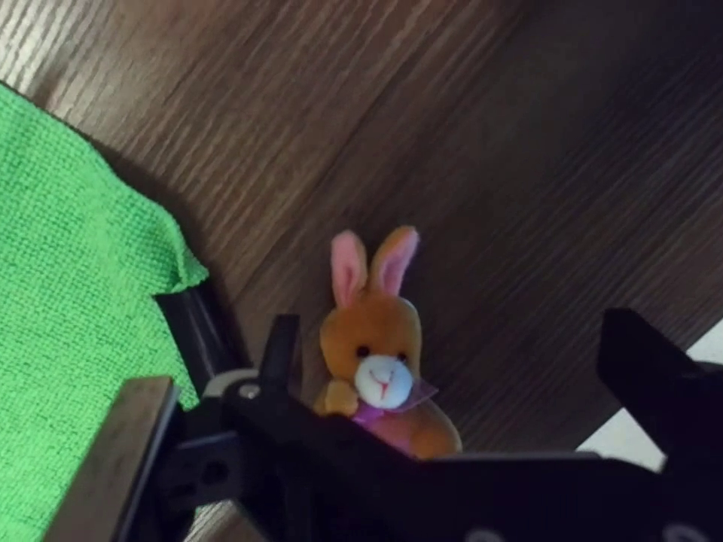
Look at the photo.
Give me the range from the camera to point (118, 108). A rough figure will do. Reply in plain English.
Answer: From where the picture was taken, point (118, 108) is about 0.17 m away.
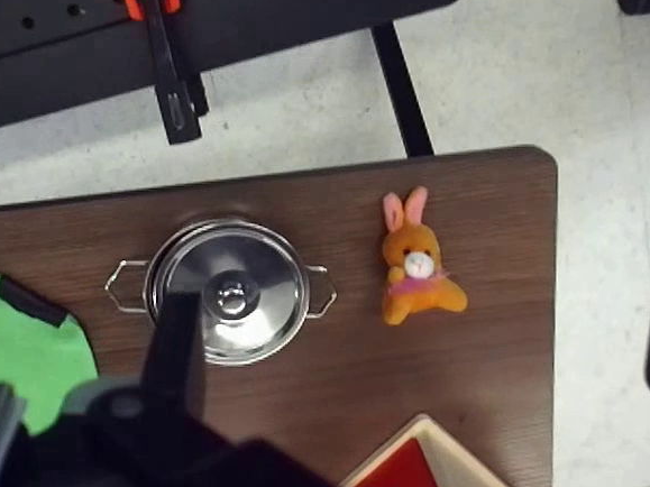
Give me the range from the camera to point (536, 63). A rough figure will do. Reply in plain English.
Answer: From where the picture was taken, point (536, 63) is about 1.22 m away.
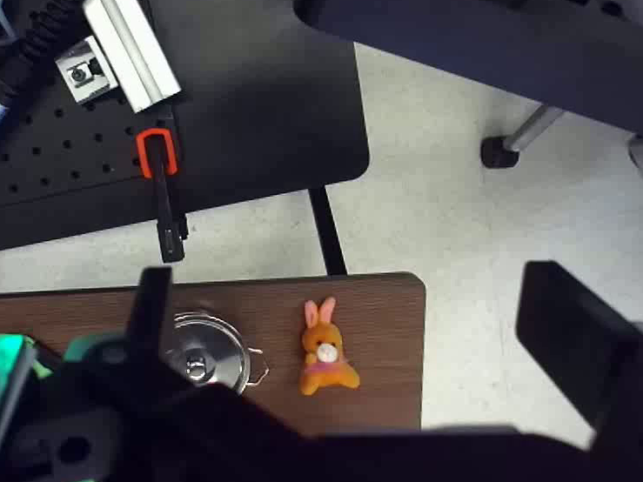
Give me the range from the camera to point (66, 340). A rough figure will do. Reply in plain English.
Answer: From where the picture was taken, point (66, 340) is about 0.58 m away.
